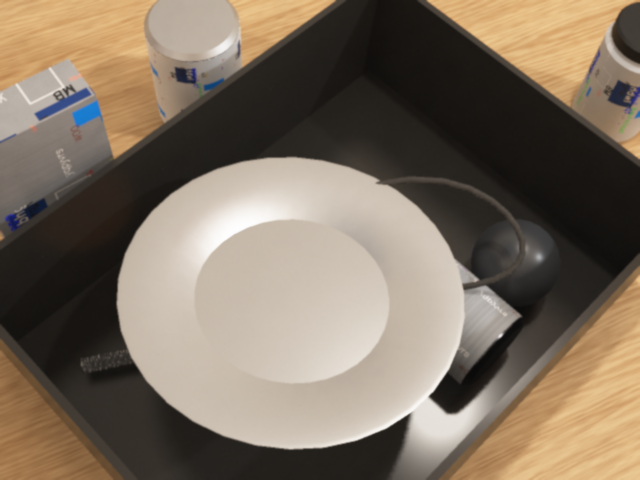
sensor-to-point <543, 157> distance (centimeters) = 69
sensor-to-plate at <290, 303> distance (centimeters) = 59
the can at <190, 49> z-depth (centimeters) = 66
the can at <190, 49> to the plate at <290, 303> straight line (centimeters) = 22
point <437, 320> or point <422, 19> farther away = point <422, 19>
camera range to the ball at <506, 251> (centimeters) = 64
